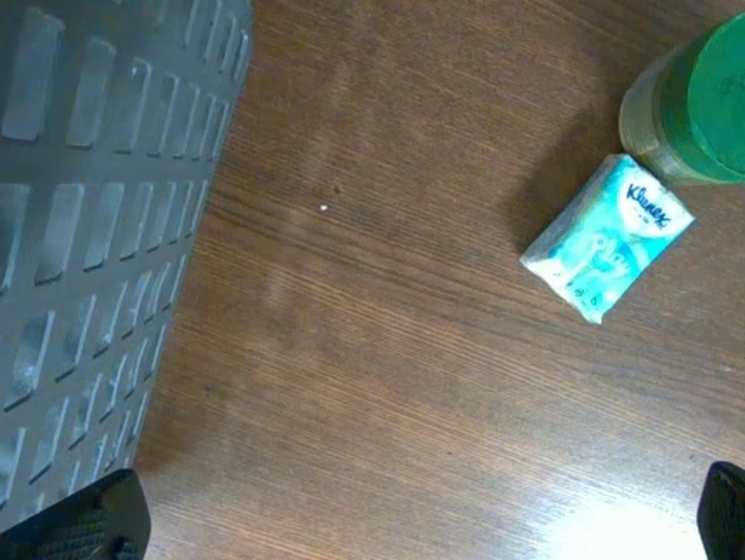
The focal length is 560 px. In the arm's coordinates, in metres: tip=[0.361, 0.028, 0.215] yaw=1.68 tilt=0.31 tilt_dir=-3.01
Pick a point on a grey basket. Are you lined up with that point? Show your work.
Grey basket: at (58, 89)
Where the gripper would land: (429, 300)
Gap right in the image ≈ -0.081 m
Gap up in the image ≈ 0.073 m
Image right, in the arm's axes = (cos(yaw), sin(yaw)) = (cos(1.68), sin(1.68)) = (-0.109, 0.994)
Image up, in the arm's axes = (-sin(yaw), cos(yaw)) = (-0.994, -0.109)
Move = gap right × image right + gap up × image up = -0.081 × (-0.109, 0.994) + 0.073 × (-0.994, -0.109) = (-0.064, -0.088) m
Target = tip + move = (0.361, 0.028) + (-0.064, -0.088) = (0.297, -0.060) m
Distance to move = √((-0.064)² + (-0.088)²) = 0.109 m
Lined up (within 0.02 m)? 0.109 ≥ 0.02, so no
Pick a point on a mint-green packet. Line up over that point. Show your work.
Mint-green packet: at (621, 222)
Where the gripper would land: (429, 300)
Gap right in the image ≈ 0.093 m
Gap up in the image ≈ 0.045 m
Image right, in the arm's axes = (cos(yaw), sin(yaw)) = (cos(1.68), sin(1.68)) = (-0.109, 0.994)
Image up, in the arm's axes = (-sin(yaw), cos(yaw)) = (-0.994, -0.109)
Move = gap right × image right + gap up × image up = 0.093 × (-0.109, 0.994) + 0.045 × (-0.994, -0.109) = (-0.055, 0.088) m
Target = tip + move = (0.361, 0.028) + (-0.055, 0.088) = (0.306, 0.116) m
Distance to move = √((-0.055)² + 0.088²) = 0.104 m
Lined up to begin with (within 0.02 m)? 0.104 ≥ 0.02, so no
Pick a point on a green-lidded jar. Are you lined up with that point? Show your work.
Green-lidded jar: at (735, 113)
Where the gripper would land: (429, 300)
Gap right in the image ≈ 0.118 m
Gap up in the image ≈ 0.089 m
Image right, in the arm's axes = (cos(yaw), sin(yaw)) = (cos(1.68), sin(1.68)) = (-0.109, 0.994)
Image up, in the arm's axes = (-sin(yaw), cos(yaw)) = (-0.994, -0.109)
Move = gap right × image right + gap up × image up = 0.118 × (-0.109, 0.994) + 0.089 × (-0.994, -0.109) = (-0.101, 0.108) m
Target = tip + move = (0.361, 0.028) + (-0.101, 0.108) = (0.260, 0.136) m
Distance to move = √((-0.101)² + 0.108²) = 0.148 m
Lined up (within 0.02 m)? 0.148 ≥ 0.02, so no
